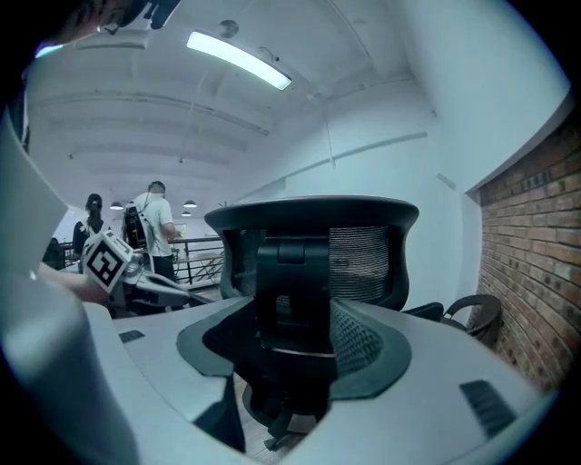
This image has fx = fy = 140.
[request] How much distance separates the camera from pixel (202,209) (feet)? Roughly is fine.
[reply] 18 feet
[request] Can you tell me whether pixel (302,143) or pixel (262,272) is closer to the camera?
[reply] pixel (262,272)
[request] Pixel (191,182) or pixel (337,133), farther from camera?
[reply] pixel (191,182)
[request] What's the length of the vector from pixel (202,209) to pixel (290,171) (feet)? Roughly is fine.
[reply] 16 feet
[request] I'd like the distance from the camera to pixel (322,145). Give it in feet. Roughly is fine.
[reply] 6 feet
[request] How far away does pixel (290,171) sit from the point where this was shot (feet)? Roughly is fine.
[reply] 8 feet
